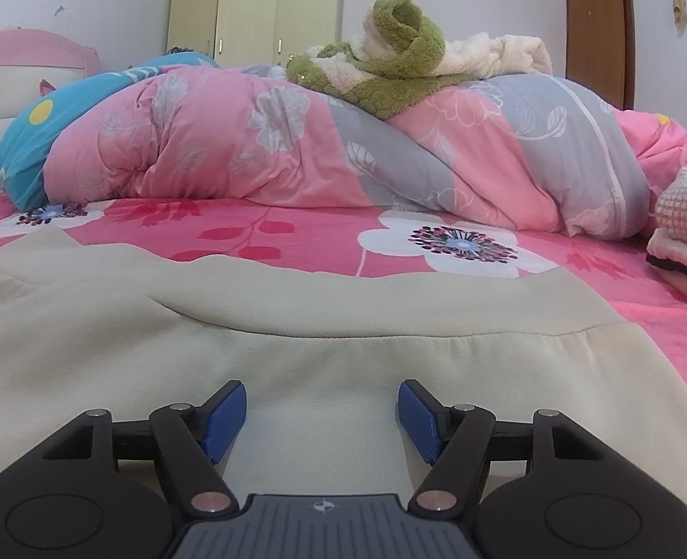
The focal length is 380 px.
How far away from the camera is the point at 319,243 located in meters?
0.42

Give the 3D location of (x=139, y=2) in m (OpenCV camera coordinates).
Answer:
(-1.077, -1.534, 1.485)

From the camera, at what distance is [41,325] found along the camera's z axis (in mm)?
140

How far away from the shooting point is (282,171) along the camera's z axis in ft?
1.71

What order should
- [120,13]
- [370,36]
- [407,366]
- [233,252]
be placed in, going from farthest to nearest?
1. [120,13]
2. [370,36]
3. [233,252]
4. [407,366]

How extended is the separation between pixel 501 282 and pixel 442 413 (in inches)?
6.22

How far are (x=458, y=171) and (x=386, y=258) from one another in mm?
207

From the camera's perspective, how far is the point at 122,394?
12.1cm

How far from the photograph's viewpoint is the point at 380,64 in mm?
470

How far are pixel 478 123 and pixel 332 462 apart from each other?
19.38 inches

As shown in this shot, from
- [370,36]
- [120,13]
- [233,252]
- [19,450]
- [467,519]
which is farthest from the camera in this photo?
[120,13]

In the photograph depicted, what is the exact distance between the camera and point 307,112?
507 mm

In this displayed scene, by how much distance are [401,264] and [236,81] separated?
39.6cm

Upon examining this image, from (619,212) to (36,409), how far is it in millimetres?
721

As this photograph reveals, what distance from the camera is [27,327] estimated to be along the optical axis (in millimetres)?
137

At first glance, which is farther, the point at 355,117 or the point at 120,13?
the point at 120,13

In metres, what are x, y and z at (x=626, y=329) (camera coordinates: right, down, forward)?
(0.154, 0.025, 0.168)

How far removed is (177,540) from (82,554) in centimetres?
1.6

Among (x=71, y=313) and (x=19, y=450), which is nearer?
(x=19, y=450)

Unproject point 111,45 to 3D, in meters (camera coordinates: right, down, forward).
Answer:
(-1.101, -1.162, 1.379)

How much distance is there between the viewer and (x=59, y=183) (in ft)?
1.57

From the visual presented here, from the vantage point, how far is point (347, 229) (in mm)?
476

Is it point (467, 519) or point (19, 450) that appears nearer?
point (467, 519)
